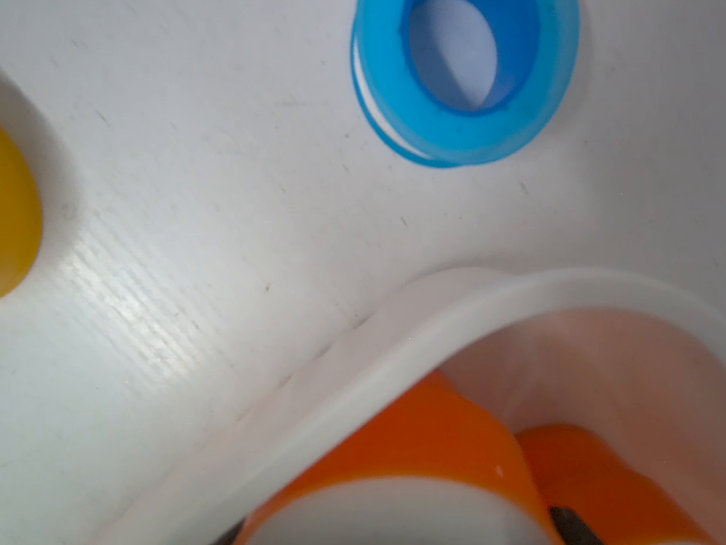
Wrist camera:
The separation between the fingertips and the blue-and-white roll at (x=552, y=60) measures 11.3 centimeters.
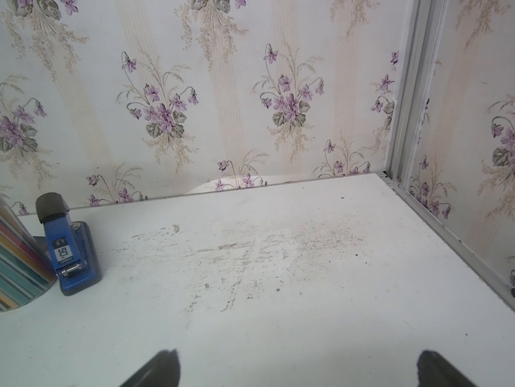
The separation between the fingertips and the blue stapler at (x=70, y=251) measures 30.6 centimeters.
